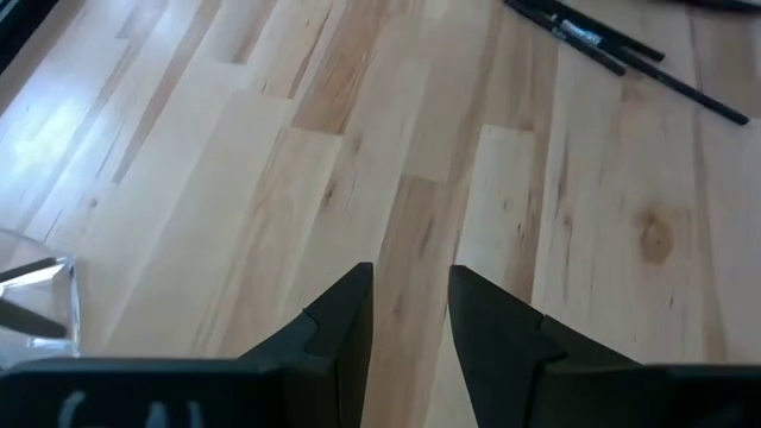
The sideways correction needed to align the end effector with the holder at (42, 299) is 20.5 centimeters left.
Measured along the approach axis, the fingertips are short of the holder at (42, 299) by 9.1 centimeters.
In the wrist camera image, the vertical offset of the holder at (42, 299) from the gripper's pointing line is 6.2 centimeters down.
